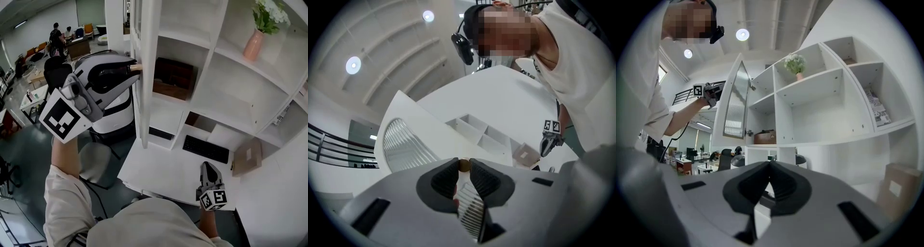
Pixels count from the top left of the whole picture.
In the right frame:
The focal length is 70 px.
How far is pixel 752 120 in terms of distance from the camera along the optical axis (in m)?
0.602

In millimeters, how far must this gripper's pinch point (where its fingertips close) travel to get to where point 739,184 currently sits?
59

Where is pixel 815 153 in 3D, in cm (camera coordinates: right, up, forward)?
(72.1, -47.7, 103.0)

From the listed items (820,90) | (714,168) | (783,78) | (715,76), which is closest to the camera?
(820,90)

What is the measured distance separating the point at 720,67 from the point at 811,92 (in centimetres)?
407.1

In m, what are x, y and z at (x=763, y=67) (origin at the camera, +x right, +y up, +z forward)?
(-0.349, 2.542, 2.804)

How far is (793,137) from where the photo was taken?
1.684 feet

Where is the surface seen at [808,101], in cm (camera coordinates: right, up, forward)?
(29.5, 16.9, 51.3)

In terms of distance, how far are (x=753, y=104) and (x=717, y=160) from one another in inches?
190.62

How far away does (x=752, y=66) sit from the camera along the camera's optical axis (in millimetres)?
2718

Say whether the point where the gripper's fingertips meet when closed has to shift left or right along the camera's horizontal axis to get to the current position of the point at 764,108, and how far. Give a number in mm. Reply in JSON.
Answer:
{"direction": "left", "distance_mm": 52}

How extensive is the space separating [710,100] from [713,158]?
485.5 centimetres

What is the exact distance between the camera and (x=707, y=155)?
356.0cm

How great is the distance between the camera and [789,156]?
410 mm

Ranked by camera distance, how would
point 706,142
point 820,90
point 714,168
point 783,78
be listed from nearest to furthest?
1. point 820,90
2. point 783,78
3. point 714,168
4. point 706,142

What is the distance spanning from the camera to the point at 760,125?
668 mm

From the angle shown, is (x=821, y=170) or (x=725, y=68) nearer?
(x=821, y=170)

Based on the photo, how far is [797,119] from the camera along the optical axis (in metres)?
0.552

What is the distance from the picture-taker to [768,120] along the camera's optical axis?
72.4cm

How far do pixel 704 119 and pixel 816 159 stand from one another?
4.938m

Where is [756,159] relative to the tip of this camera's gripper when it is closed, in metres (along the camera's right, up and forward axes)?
(-0.107, -0.224, 0.428)

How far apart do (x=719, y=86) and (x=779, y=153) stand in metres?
0.463

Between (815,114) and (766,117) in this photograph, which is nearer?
(815,114)

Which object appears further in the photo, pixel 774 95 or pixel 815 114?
pixel 815 114

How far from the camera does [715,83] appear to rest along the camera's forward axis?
236.1 centimetres

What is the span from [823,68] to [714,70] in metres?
4.134

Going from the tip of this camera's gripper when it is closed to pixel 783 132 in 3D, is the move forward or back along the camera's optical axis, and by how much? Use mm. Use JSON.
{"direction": "forward", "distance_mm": 304}
